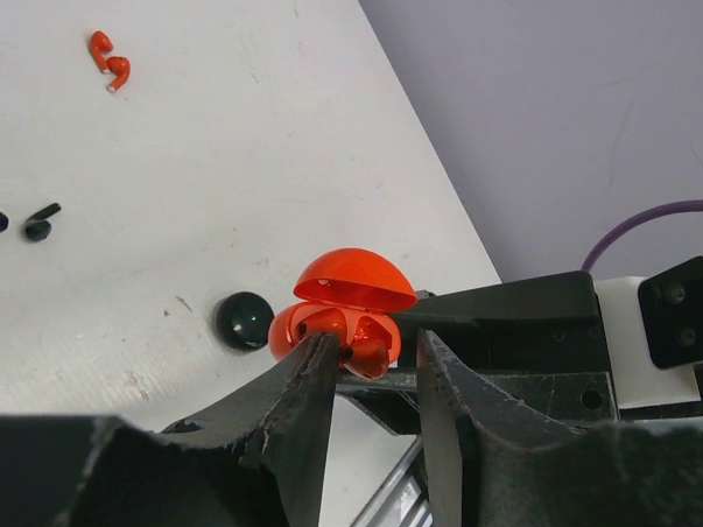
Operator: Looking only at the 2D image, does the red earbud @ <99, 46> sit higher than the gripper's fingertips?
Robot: Yes.
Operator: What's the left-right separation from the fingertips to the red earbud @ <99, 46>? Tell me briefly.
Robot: For the red earbud @ <99, 46>: 218 mm to the left.
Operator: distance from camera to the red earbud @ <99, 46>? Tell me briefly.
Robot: The depth is 354 mm.
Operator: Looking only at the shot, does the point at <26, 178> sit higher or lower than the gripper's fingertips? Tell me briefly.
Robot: The point at <26, 178> is higher in the shot.
